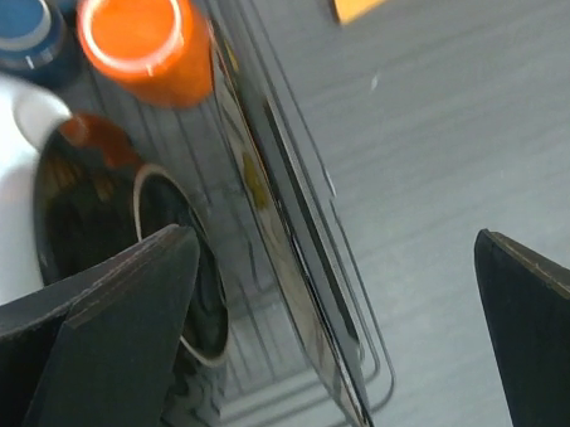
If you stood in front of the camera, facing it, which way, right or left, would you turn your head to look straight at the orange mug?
right

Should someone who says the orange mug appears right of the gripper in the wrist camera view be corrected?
yes

